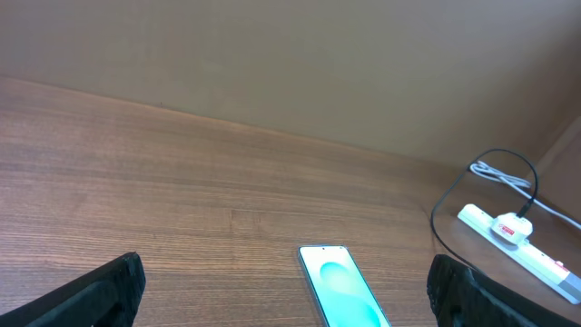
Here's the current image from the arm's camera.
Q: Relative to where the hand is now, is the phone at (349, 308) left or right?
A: right
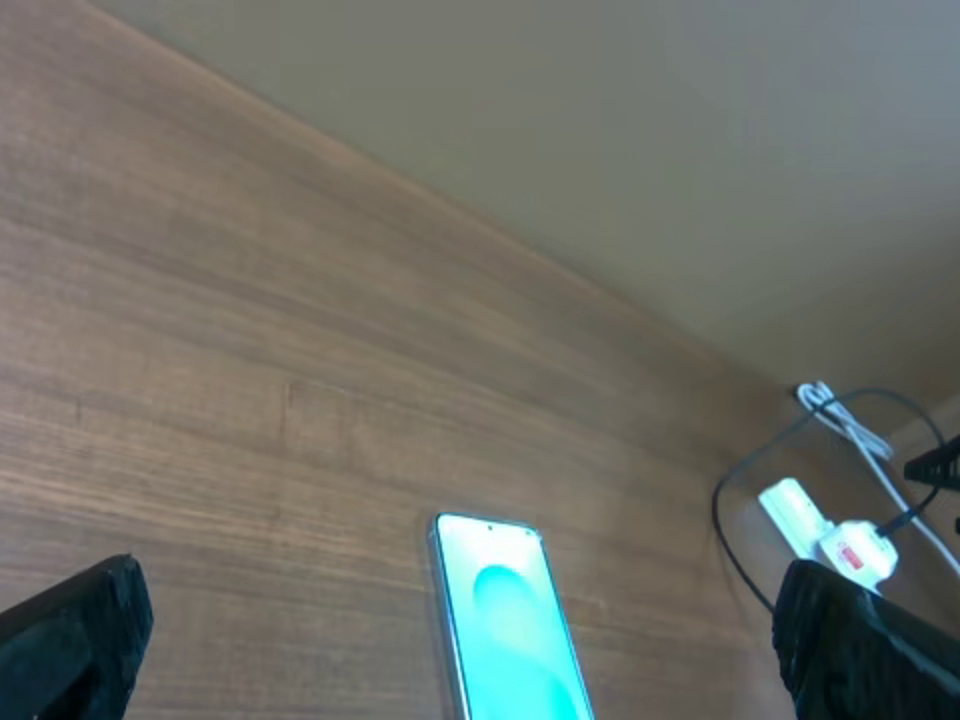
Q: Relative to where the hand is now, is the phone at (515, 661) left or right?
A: right
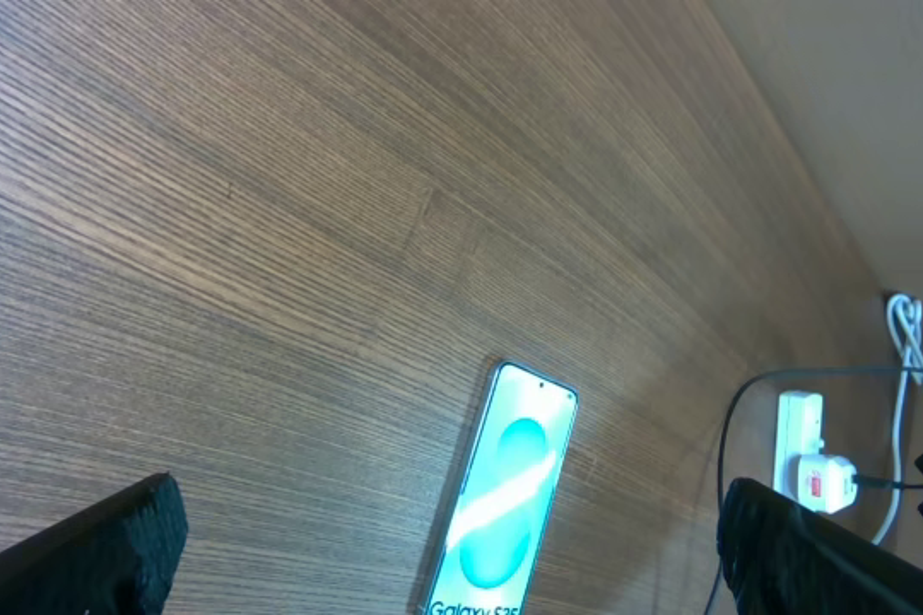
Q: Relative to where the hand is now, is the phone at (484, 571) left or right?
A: right
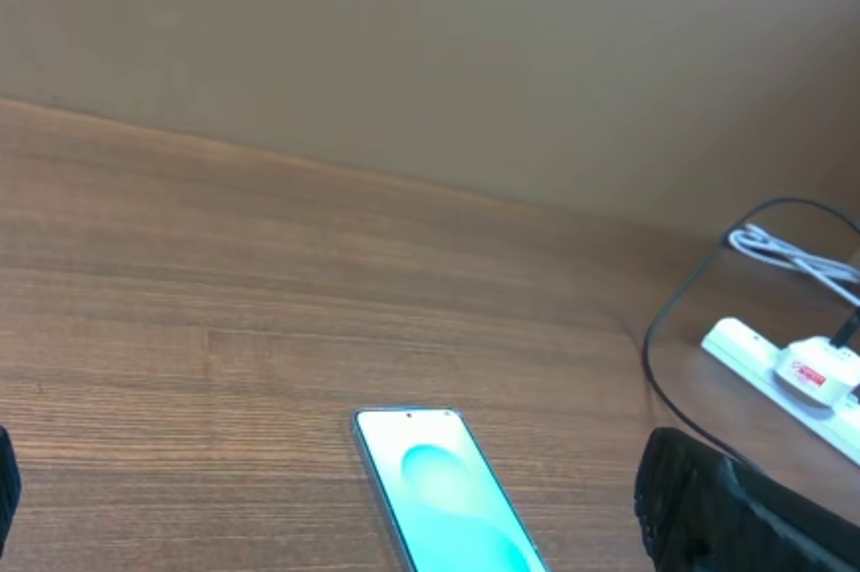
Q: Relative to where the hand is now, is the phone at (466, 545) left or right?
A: right
